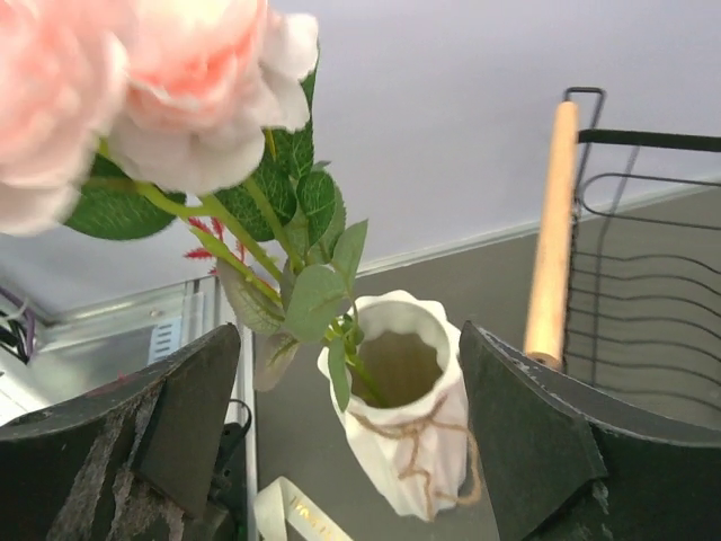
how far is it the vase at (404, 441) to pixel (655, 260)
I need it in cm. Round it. Roughly 42 cm in a straight line.
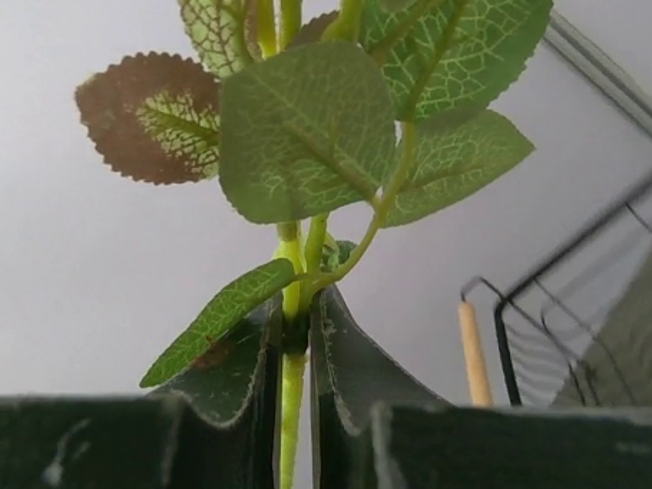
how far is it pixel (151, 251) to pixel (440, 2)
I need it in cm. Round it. Roughly 63 cm in a straight line.
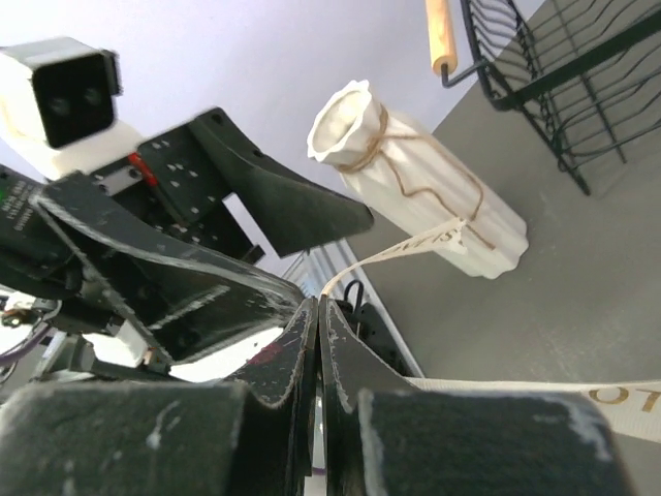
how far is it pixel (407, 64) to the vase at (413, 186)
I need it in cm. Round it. Roughly 36 cm in a straight line.
